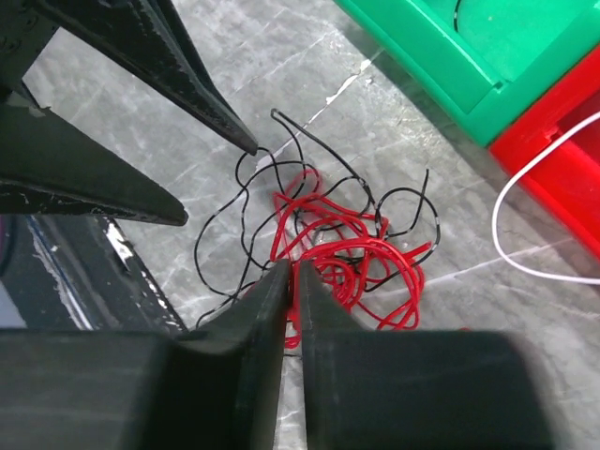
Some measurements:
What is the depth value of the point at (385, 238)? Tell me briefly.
Estimated at 206 millimetres.
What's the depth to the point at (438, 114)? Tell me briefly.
That's 200 millimetres.
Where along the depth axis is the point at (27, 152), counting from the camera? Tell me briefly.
110 millimetres from the camera.
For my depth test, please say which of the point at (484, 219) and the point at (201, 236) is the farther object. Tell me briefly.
The point at (201, 236) sits farther back.
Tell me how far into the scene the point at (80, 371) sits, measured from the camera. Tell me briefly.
It's 32 millimetres away.
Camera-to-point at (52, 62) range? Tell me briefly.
The depth is 293 millimetres.
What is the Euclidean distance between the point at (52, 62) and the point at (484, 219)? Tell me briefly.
I'd say 340 millimetres.
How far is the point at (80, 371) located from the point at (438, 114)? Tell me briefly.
That's roughly 204 millimetres.
